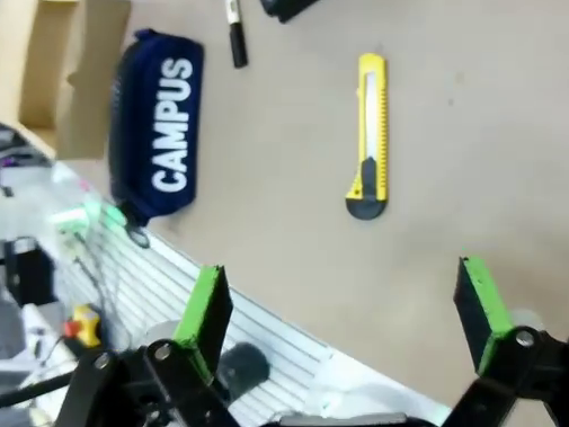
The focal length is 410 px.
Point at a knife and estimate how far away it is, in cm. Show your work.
Location: (371, 131)
Endpoints: (366, 53), (366, 220)
Size in the image = 220 − 53 = 167 px
True size ≈ 14.7 cm
Depth = focal length × true size ÷ size in the image = 410 × 14.7 ÷ 167 = 36.1 cm
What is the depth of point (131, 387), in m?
0.088
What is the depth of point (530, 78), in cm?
29.3
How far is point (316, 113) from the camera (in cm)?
38.8
